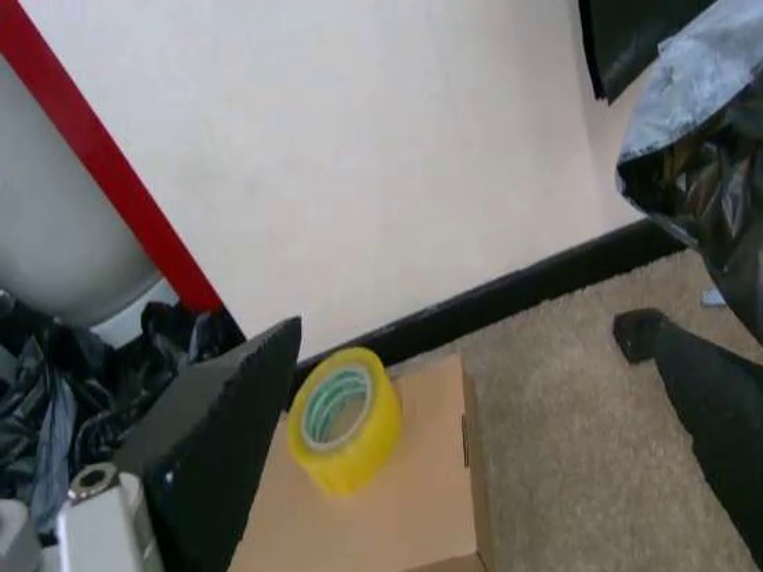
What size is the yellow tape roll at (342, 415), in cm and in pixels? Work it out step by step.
True size ≈ 12.2 cm
Opposite edges: (307, 380), (386, 460)
Size in the image = √((386 − 307)² + (460 − 380)²) = 112 px
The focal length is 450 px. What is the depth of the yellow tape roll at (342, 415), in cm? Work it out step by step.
Depth = focal length × true size / size in the image = 450 × 12.2 / 112 = 49.0 cm
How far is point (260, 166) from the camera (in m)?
0.48
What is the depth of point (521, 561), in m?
0.43
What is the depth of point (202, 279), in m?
0.71
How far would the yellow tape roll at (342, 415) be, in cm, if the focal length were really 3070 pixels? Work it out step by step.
Depth = focal length × true size / size in the image = 3070 × 12.2 / 112 = 334.4 cm
